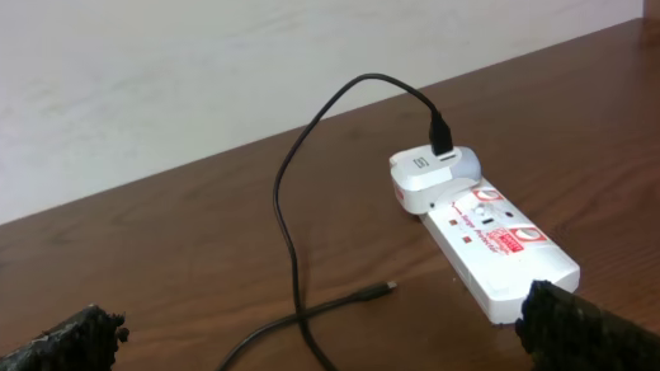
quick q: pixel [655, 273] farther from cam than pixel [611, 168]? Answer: No.
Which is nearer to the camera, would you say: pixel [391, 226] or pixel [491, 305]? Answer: pixel [491, 305]
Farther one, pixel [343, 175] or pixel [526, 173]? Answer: pixel [343, 175]
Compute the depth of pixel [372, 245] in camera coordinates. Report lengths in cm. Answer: 36.1
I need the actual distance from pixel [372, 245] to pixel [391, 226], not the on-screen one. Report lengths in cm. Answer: 2.8
